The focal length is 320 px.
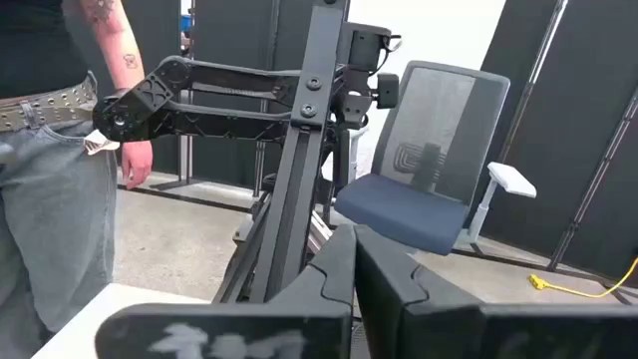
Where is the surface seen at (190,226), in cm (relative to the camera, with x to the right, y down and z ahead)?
(-81.2, 28.9, 202.0)

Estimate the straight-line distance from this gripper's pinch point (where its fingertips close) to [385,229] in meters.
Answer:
1.161

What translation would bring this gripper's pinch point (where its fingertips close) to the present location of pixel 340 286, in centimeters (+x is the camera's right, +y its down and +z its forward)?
(-0.7, 0.2, -4.6)

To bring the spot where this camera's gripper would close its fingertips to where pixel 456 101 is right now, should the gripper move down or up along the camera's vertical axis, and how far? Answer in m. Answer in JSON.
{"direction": "up", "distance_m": 0.373}

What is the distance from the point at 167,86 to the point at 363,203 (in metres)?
1.034

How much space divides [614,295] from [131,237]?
2.927 meters

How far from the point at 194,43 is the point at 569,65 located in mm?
2401

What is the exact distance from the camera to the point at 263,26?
216.1cm

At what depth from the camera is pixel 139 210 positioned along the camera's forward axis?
6.886 feet

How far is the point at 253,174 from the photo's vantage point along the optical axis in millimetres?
2478

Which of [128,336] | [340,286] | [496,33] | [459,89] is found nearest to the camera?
[128,336]

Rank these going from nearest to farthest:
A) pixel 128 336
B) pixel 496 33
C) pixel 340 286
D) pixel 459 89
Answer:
1. pixel 128 336
2. pixel 340 286
3. pixel 459 89
4. pixel 496 33

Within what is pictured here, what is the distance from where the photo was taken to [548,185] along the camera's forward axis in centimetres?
205.3

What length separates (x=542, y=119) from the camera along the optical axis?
76.42 inches

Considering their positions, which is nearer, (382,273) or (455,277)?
(382,273)

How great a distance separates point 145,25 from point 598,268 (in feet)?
11.651

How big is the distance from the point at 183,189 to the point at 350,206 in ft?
5.460

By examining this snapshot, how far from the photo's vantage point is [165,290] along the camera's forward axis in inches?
58.20

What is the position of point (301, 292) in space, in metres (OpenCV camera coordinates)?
(-0.004, 0.021, 0.061)

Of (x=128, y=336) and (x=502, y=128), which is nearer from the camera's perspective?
(x=128, y=336)

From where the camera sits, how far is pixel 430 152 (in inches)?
58.68

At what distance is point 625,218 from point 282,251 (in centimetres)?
260.7

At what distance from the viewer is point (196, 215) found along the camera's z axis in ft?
7.098

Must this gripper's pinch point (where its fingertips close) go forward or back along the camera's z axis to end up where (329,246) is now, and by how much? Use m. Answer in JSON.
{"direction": "back", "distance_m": 0.024}

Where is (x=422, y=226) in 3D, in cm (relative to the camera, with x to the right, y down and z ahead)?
(37.7, 16.9, 118.7)

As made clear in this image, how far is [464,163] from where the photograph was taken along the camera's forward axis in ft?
4.624

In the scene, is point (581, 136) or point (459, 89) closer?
point (459, 89)
